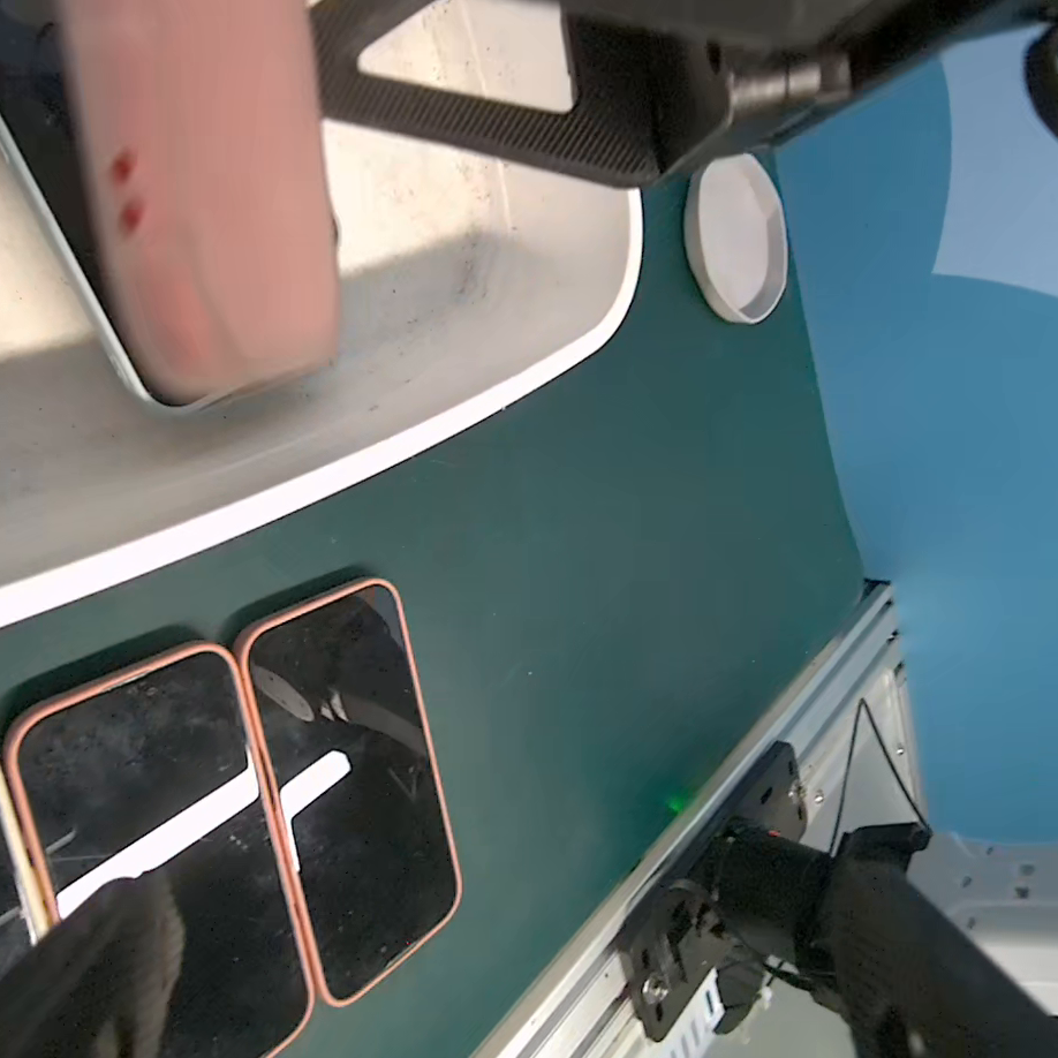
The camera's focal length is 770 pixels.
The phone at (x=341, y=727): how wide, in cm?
7.0

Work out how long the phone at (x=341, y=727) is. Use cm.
15.2

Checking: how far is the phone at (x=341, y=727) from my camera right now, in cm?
31.4

